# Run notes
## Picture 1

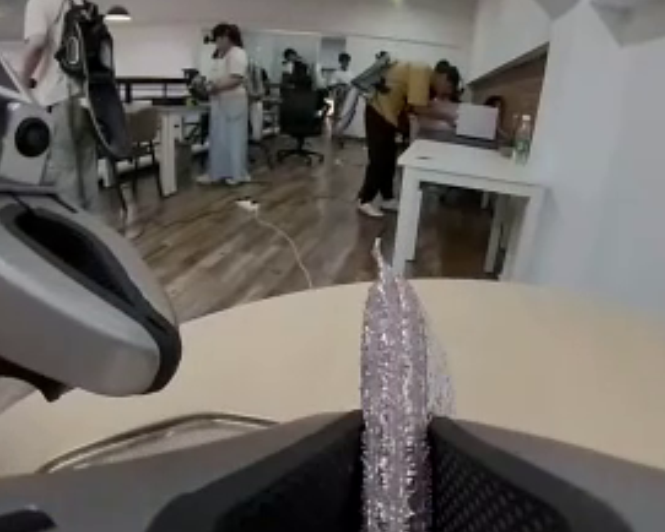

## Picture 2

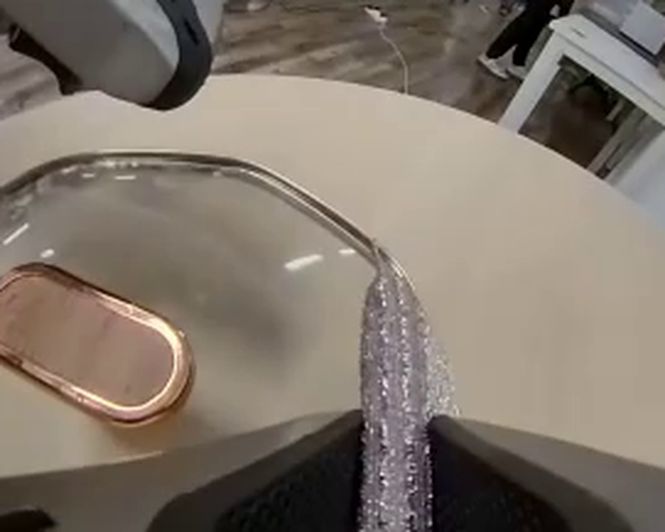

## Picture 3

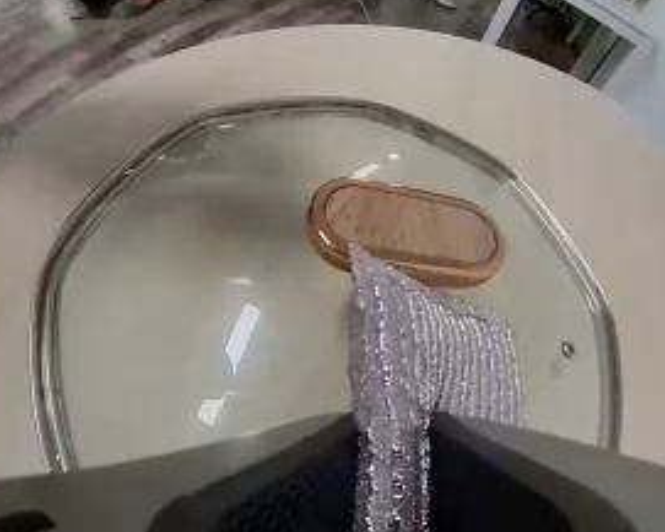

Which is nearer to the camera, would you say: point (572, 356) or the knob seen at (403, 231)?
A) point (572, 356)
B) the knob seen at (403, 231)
B

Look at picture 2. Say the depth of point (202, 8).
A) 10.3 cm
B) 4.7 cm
A

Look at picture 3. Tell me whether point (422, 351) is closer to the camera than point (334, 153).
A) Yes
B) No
A

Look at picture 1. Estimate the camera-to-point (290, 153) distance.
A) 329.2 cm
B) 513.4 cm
B

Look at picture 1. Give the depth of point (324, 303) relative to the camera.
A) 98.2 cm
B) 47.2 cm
B

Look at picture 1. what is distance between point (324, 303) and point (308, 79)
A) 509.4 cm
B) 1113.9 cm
A

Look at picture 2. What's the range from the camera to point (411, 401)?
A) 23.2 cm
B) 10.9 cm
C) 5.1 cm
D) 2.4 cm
B

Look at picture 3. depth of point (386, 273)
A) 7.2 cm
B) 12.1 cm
B

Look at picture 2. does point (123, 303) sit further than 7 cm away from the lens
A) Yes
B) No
A

